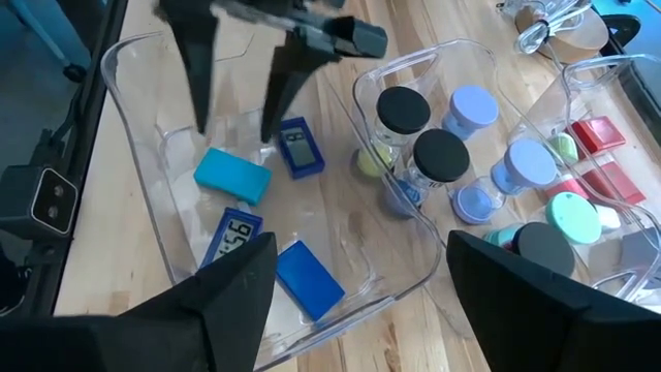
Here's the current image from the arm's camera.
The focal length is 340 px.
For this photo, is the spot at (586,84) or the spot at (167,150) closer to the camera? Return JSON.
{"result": "spot at (167,150)"}
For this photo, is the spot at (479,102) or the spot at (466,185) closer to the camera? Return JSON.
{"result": "spot at (479,102)"}
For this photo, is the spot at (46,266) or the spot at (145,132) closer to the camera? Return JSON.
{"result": "spot at (46,266)"}
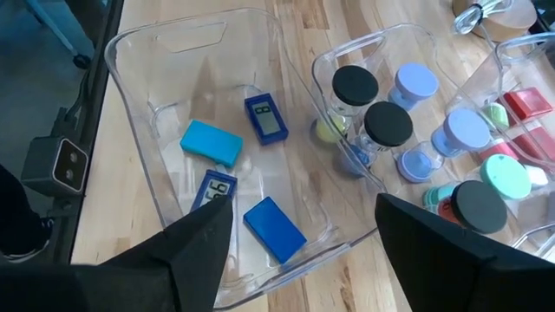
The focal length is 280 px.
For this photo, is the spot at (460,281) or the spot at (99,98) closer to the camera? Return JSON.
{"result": "spot at (460,281)"}
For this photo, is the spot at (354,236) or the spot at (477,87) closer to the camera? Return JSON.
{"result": "spot at (354,236)"}
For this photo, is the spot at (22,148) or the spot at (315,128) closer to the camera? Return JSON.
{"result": "spot at (315,128)"}
